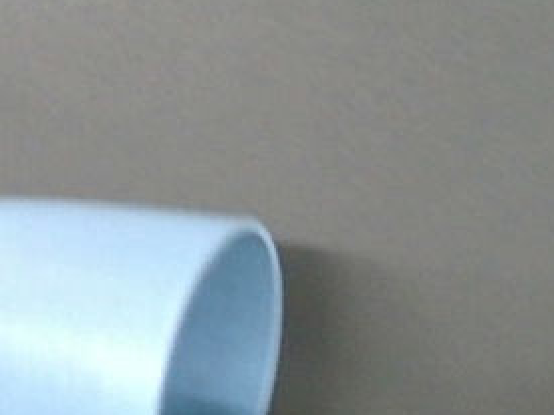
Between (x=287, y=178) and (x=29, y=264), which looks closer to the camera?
(x=29, y=264)

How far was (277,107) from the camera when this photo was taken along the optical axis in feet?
0.699

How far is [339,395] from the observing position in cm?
21.5

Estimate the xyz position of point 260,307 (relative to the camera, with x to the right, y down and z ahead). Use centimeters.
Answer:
(-0.5, 2.6, 20.1)

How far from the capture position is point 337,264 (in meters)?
0.212

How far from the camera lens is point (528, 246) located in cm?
20.2

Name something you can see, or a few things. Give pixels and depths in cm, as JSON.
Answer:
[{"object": "cup", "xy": [41, 359], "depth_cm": 15.6}]

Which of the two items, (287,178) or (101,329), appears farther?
(287,178)

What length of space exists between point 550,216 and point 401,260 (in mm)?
37

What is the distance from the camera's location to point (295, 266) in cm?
21.5

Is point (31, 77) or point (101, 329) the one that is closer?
point (101, 329)

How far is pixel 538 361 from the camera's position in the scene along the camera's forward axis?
0.204 m

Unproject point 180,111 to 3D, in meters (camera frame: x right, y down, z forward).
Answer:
(-0.028, -0.027, 0.219)

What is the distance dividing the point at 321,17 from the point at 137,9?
5.2 cm

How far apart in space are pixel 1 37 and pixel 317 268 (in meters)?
0.117

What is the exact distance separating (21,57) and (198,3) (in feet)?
0.189

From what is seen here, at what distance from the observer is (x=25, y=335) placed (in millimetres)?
159

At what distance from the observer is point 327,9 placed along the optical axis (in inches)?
8.19
